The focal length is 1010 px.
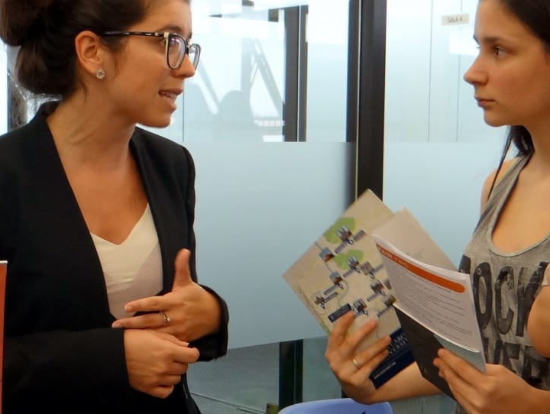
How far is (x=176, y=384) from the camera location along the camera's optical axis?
6.15 feet

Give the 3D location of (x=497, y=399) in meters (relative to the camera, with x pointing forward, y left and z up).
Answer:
(1.64, -0.36, -0.31)

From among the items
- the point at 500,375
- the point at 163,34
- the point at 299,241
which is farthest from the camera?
the point at 299,241

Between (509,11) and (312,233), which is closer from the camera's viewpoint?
(509,11)

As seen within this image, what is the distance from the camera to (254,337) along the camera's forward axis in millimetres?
3333

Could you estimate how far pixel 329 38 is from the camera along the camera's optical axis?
11.5 feet

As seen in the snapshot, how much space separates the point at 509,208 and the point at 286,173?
154cm

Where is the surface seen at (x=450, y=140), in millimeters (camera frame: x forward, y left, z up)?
(3837, -658, 250)

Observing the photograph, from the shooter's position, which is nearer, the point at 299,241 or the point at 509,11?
the point at 509,11

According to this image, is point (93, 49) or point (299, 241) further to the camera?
point (299, 241)

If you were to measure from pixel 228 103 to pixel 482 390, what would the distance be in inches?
70.8

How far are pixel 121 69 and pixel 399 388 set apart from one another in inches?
33.5

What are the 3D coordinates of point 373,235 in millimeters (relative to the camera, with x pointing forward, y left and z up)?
(1714, -165, -49)

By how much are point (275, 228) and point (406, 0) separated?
974mm

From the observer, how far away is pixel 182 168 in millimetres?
2096

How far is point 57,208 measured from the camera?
70.8 inches

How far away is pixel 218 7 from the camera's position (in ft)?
10.7

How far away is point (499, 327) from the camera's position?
180 centimetres

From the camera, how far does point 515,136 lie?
207 centimetres

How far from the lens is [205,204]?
319 cm

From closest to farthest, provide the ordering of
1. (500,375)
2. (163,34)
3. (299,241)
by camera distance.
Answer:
1. (500,375)
2. (163,34)
3. (299,241)

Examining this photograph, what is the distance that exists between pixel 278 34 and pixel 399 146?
2.10 ft

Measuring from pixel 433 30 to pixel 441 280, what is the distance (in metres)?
2.40
